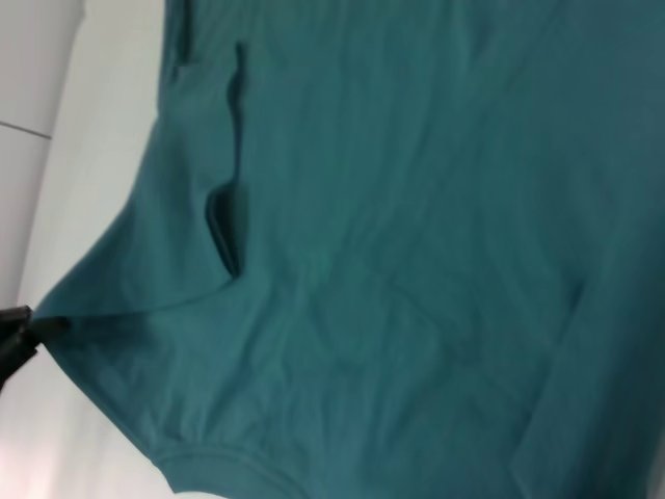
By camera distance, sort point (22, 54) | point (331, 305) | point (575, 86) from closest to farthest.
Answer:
point (575, 86)
point (331, 305)
point (22, 54)

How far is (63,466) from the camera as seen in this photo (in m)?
0.552

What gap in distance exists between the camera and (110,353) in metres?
0.486

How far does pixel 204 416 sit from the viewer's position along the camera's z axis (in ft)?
1.275

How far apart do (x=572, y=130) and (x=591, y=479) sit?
0.122m

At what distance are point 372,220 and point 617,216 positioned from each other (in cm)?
12.1

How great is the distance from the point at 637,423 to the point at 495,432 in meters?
0.053

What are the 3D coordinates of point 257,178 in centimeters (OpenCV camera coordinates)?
(-5.1, -4.6, 39.7)

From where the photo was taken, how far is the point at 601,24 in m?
0.232

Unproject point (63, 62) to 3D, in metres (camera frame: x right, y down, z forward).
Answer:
(-0.356, -0.244, 0.824)

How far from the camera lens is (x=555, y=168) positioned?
23.6 centimetres

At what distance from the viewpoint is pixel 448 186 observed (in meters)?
0.274

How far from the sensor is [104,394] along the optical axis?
478 millimetres

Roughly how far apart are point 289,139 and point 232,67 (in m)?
0.103

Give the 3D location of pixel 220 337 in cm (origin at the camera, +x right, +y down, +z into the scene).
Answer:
(-7.3, 5.4, 39.2)

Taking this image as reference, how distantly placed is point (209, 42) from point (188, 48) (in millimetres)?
34

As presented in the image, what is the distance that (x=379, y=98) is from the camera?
322 millimetres

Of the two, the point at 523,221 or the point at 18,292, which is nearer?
the point at 523,221

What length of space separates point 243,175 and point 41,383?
1.270ft

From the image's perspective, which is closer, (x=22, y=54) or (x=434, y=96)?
(x=434, y=96)

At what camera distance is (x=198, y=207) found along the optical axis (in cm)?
43.2

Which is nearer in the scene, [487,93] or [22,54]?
[487,93]

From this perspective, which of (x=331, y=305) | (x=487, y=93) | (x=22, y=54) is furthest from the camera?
(x=22, y=54)
